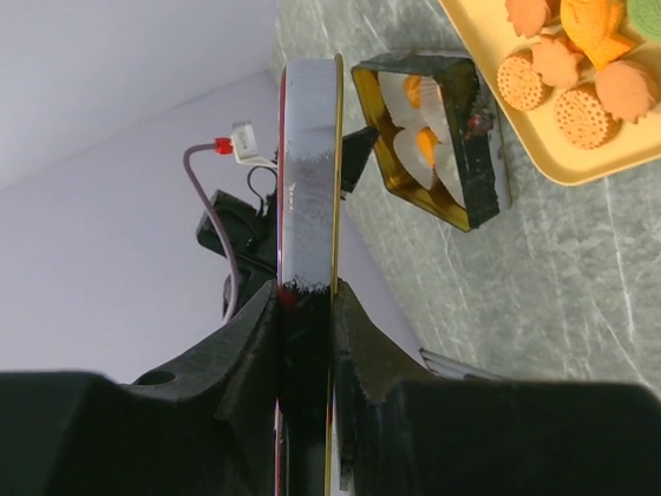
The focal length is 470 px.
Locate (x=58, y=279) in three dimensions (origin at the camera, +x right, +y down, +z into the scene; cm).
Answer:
(-53.3, 6.1, 89.6)

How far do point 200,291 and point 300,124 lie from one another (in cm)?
88.3

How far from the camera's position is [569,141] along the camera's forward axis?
356mm

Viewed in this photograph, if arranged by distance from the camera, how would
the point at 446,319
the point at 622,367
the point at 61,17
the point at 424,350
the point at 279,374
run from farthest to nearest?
the point at 424,350, the point at 446,319, the point at 61,17, the point at 622,367, the point at 279,374

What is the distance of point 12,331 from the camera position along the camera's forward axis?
87.3 cm

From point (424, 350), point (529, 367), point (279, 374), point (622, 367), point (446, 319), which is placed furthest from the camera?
point (424, 350)

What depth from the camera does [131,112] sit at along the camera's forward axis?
867 millimetres

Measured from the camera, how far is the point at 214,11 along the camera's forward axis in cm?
68.9

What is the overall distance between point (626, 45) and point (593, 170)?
0.351 feet

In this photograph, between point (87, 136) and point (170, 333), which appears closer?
point (87, 136)

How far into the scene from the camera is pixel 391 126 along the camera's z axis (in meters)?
0.57

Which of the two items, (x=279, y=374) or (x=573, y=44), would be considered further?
(x=573, y=44)

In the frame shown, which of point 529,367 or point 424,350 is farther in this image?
point 424,350

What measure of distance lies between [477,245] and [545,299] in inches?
4.30

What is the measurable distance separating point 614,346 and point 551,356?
0.12m

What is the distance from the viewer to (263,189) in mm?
991

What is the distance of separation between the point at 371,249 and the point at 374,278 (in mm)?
66

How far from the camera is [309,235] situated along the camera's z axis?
117 mm

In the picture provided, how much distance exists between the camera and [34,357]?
878 mm

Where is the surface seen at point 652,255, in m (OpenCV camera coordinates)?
(0.249, 0.006, 0.360)

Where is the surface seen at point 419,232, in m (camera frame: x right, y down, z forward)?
(0.138, -0.025, 0.725)

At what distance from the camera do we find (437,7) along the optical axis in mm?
430

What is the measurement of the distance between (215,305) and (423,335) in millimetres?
434
